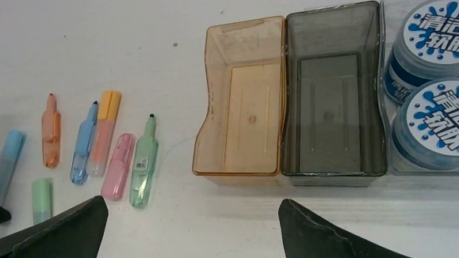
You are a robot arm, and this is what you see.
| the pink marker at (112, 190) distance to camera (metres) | 0.377 |
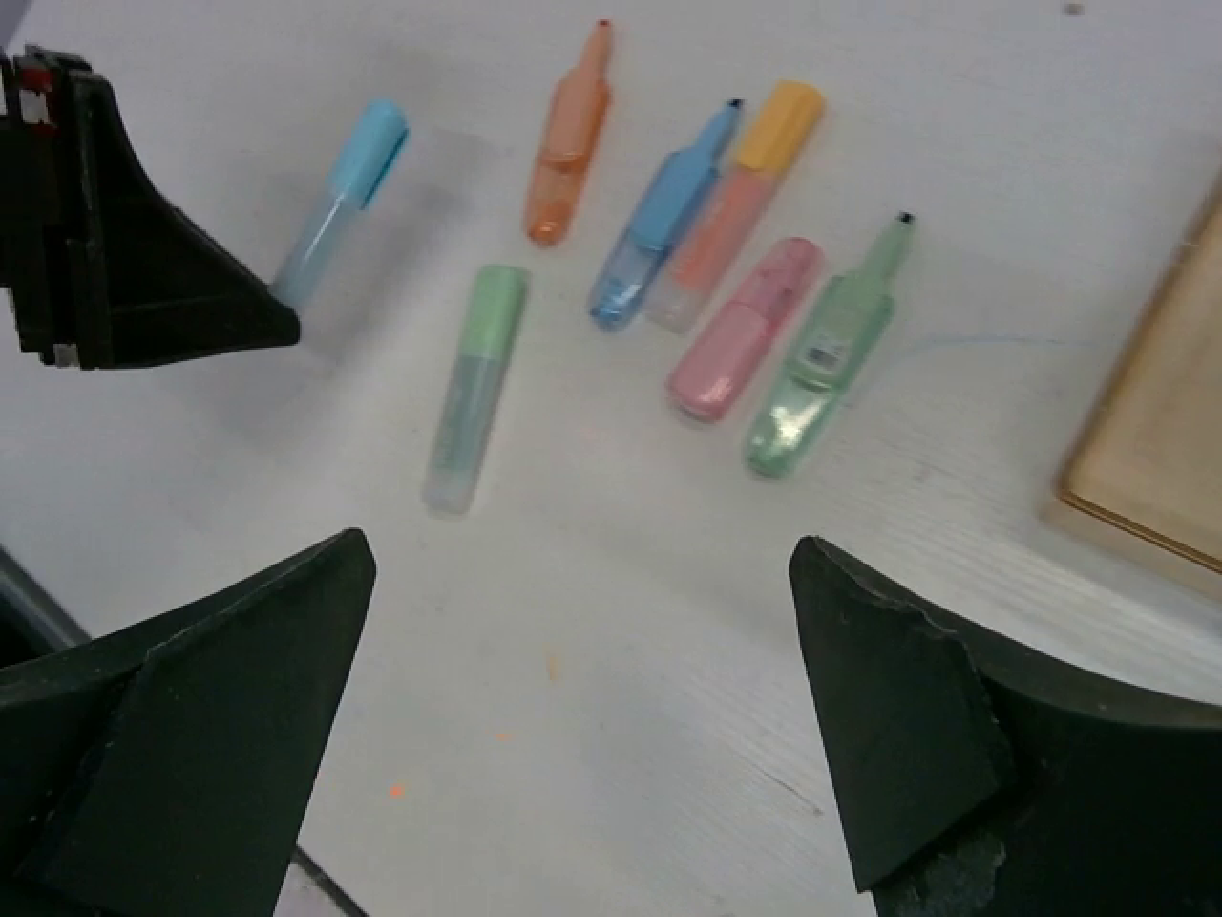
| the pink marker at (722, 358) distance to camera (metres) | 0.310 |
